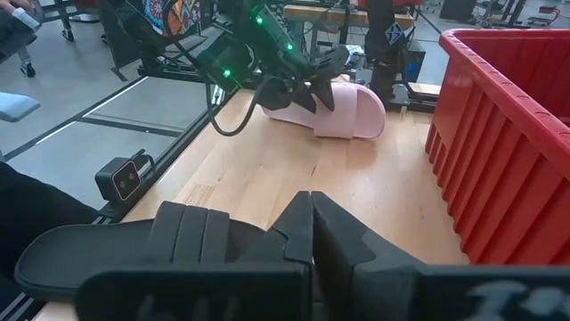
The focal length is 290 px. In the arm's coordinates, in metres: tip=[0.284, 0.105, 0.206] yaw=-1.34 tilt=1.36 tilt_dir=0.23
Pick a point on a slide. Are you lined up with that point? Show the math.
Slide: at (347, 114)
Spot straight below the gripper: below the picture
Offset right in the picture: about 0.105 m
Offset up in the picture: about 0.404 m
Picture right, in the arm's axes = (cos(yaw), sin(yaw)) = (cos(-1.34), sin(-1.34)) = (0.229, -0.973)
Picture up, in the arm's axes = (-sin(yaw), cos(yaw)) = (0.973, 0.229)
Move = offset right * picture right + offset up * picture up = 0.105 * (0.229, -0.973) + 0.404 * (0.973, 0.229) = (0.417, -0.010) m
Target = tip + move = (0.284, 0.105) + (0.417, -0.010) = (0.701, 0.095) m
Distance to move = sqrt(0.417^2 + (-0.010)^2) = 0.417 m
Lined up (within 0.02 m)? 0.417 >= 0.02, so no
